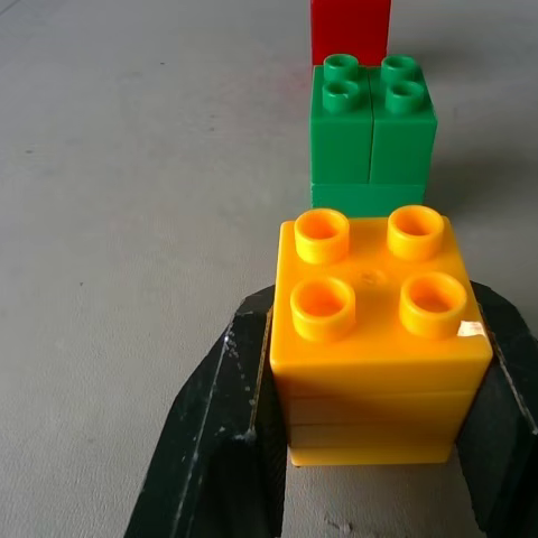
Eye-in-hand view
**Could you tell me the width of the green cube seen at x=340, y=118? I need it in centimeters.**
Approx. 1.6 centimeters.

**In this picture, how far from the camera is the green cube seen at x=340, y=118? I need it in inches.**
Approx. 4.5 inches.

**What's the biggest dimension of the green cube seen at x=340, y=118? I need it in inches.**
Approx. 1.4 inches.

